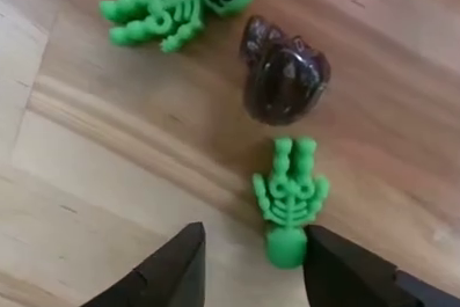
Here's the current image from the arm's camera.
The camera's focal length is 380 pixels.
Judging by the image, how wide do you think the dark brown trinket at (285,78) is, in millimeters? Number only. 18
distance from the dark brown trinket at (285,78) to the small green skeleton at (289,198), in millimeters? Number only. 30
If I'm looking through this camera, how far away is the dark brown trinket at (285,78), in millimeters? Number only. 77
